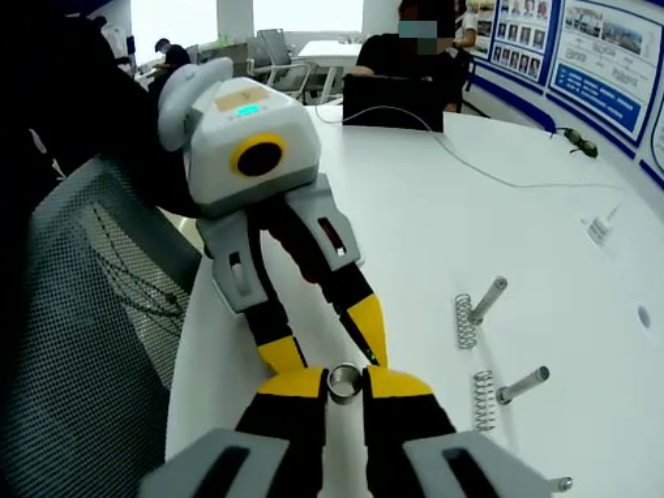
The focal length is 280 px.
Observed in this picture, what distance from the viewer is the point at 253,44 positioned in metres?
3.020

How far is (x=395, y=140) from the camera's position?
497 millimetres

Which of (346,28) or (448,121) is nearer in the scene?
(448,121)

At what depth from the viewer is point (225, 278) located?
0.482 feet

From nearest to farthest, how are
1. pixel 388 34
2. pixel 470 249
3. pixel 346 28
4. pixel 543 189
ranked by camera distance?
pixel 470 249 → pixel 543 189 → pixel 388 34 → pixel 346 28

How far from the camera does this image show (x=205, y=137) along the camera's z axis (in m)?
0.103

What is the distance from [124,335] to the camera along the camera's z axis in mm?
179

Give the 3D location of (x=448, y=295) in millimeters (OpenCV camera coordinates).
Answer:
(113, 46, 251)

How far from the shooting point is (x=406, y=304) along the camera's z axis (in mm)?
246

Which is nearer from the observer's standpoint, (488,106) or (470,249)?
(470,249)

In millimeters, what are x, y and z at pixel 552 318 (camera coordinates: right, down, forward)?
(236, 79, 220)

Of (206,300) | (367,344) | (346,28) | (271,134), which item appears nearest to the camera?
(271,134)

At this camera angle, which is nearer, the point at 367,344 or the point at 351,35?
the point at 367,344

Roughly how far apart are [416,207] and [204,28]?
15.711 feet

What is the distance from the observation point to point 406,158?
0.444 meters

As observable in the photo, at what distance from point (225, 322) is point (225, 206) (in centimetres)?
12.9

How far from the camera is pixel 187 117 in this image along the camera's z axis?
0.114 m

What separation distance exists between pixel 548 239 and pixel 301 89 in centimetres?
203.4

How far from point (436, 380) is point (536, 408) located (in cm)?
10.5

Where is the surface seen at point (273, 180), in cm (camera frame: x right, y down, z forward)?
(-3.3, -3.8, 14.7)

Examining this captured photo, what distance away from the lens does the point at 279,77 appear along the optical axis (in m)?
2.046

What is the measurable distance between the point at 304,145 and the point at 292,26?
4.559 meters

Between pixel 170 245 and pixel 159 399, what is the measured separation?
15.5cm
